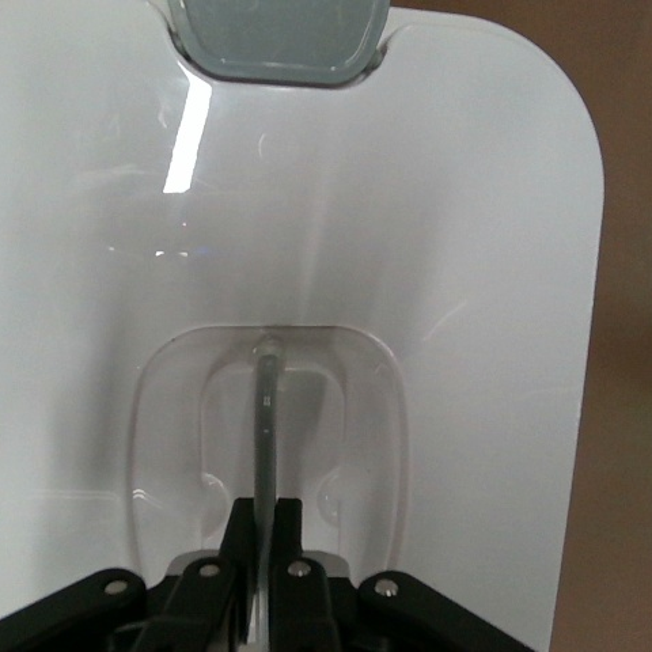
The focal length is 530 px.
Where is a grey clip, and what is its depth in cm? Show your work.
Position in the image: (276, 33)
Endpoints: (175, 44), (378, 44)
Apparent size = 378 - 175 = 203 px
Actual size ≈ 6.9 cm
Depth = focal length · actual size / apparent size = 530 · 6.9 / 203 = 18.0 cm
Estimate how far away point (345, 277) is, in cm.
20.3
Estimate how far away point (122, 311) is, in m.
0.195
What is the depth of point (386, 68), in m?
0.185
